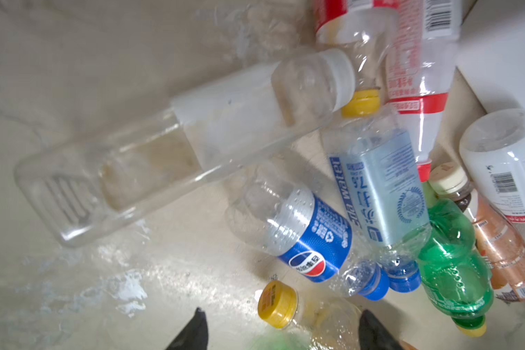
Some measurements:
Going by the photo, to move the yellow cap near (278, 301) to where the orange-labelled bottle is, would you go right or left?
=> Right.
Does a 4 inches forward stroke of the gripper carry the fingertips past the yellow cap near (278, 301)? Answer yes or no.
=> Yes.
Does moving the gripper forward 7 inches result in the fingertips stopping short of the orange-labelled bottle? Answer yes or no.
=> No.
